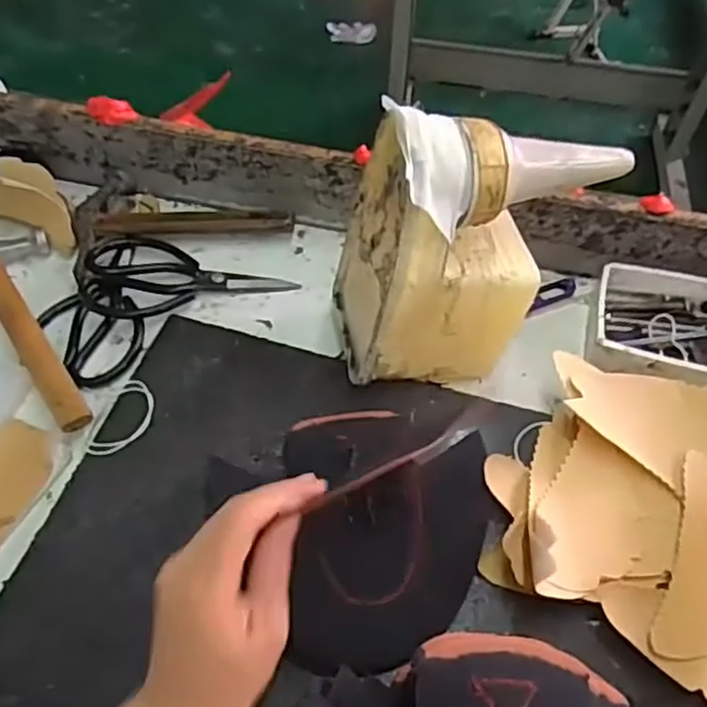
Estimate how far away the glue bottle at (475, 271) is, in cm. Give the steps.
Edges: (488, 120), (430, 382)
True size parallel to the image plane ≈ 20.4 cm
Size in the image = √((488 - 430)² + (382 - 120)²) = 268 px
Focal length ≈ 690 px
Depth = focal length · true size / size in the image = 690 · 20.4 / 268 = 52.5 cm
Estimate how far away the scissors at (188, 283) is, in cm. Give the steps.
Edges: (77, 286), (300, 286)
True size parallel to the image plane ≈ 20.5 cm
Size in the image = 300 - 77 = 223 px
Depth = focal length · true size / size in the image = 690 · 20.5 / 223 = 63.4 cm
